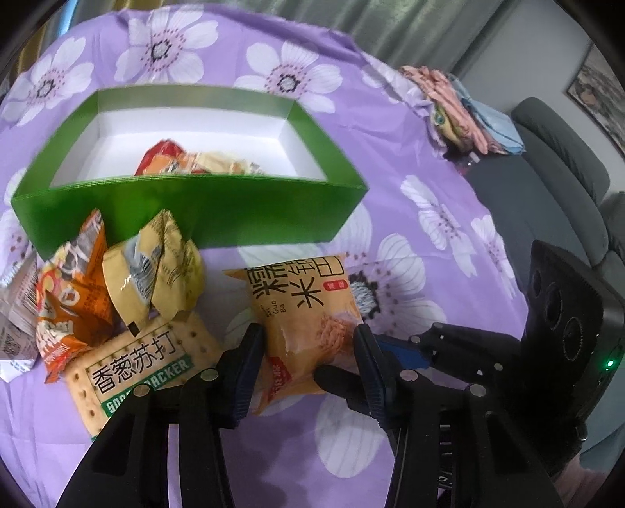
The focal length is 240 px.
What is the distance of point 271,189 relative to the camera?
0.482ft

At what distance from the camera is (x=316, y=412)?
0.133 metres

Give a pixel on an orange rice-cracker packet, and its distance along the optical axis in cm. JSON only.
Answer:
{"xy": [305, 309], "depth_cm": 12.0}

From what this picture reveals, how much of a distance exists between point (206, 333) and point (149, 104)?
0.273 m

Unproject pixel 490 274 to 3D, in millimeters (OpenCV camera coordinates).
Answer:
(387, 17, 414)

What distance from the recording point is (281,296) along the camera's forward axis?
119 millimetres

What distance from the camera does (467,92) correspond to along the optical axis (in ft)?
1.677

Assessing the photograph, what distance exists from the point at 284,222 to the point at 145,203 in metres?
0.103

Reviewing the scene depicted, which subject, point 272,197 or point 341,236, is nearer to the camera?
point 272,197

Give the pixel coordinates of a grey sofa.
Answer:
(555, 156)

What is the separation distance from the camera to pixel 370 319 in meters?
0.193

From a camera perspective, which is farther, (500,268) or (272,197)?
(500,268)

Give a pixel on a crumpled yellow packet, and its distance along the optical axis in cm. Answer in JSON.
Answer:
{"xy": [156, 274], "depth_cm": 10.4}

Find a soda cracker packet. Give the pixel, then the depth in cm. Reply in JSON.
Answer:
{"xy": [145, 367], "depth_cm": 9.7}

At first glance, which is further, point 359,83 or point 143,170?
point 359,83

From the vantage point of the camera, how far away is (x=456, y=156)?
64.4cm

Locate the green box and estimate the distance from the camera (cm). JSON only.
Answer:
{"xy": [188, 219], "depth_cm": 14.0}

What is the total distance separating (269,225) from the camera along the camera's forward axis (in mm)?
178

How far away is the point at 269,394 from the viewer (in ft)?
0.354

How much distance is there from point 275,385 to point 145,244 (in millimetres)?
97

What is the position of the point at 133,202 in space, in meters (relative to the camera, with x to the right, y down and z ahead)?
(-0.102, -0.037, 0.108)

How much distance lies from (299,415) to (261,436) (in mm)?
28
